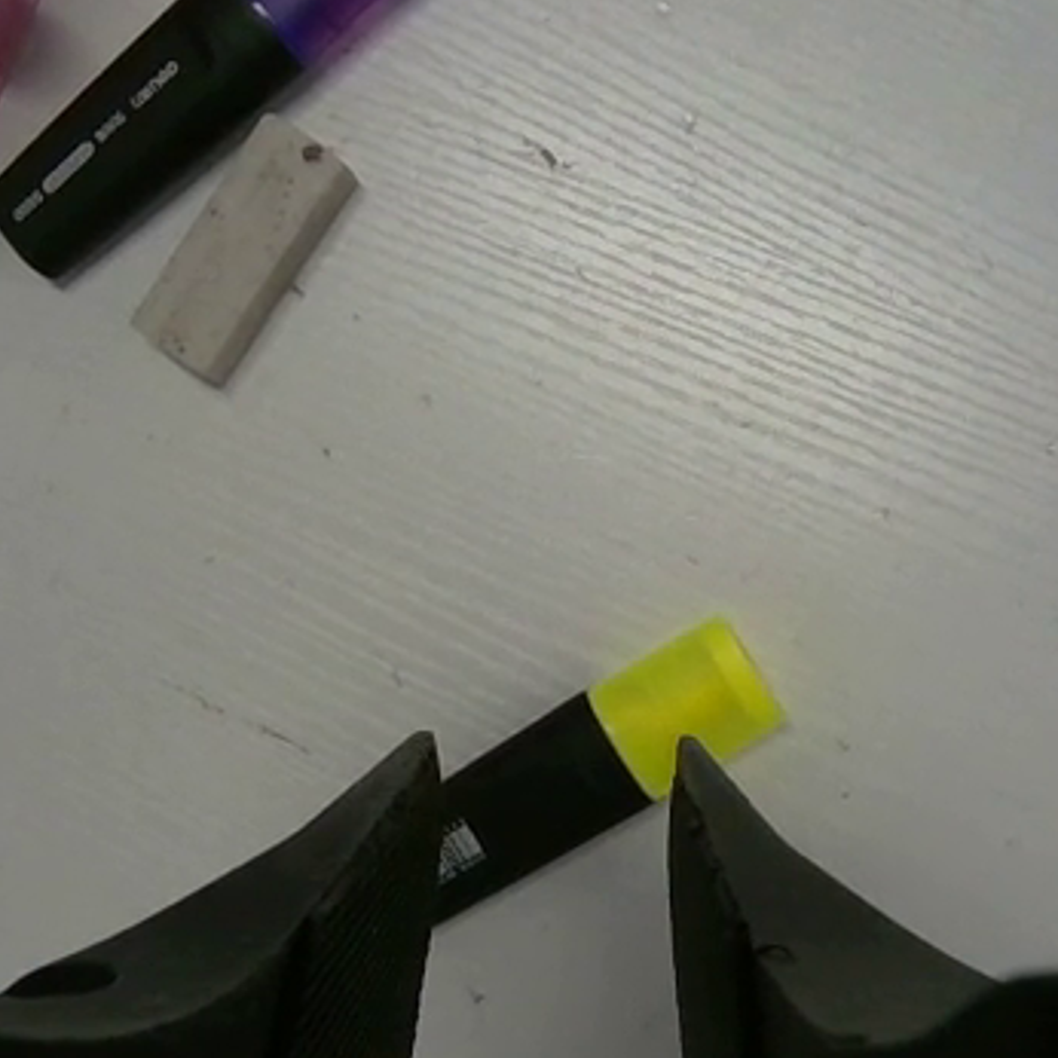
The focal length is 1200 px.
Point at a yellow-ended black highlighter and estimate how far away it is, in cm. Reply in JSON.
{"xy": [585, 765], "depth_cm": 24.5}
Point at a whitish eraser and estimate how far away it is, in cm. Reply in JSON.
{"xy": [285, 184], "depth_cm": 24.6}
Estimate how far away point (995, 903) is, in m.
0.252
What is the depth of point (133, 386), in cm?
26.5
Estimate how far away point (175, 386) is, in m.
0.264
